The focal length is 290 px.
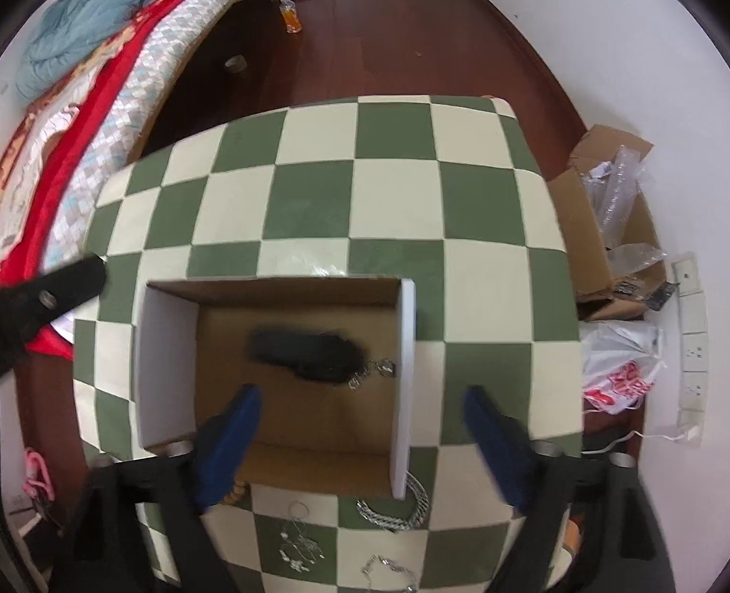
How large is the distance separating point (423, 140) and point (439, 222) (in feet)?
0.29

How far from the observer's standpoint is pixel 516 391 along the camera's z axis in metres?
0.20

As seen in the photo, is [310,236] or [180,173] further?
[180,173]

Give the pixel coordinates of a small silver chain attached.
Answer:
[380,366]

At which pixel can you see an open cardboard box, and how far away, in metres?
(316, 414), 0.205 metres

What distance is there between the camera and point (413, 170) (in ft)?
0.78

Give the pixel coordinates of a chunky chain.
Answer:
(397, 510)

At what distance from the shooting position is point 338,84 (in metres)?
0.82

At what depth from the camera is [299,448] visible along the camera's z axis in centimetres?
20.2

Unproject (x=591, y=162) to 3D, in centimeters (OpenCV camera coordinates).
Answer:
(55.0, -33.2, 50.1)

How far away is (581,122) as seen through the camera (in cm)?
66.6

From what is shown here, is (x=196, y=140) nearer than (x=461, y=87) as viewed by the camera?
Yes

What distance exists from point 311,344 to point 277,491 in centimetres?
14.0

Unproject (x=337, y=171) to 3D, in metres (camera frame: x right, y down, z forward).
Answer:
(-0.024, -0.111, 0.243)

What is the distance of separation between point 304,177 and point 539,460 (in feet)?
0.85

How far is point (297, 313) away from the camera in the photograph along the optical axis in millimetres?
219

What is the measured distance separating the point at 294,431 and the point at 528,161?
0.32m

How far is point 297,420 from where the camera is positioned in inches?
8.08

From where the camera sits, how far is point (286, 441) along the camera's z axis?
0.20m

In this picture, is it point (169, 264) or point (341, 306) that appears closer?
point (341, 306)
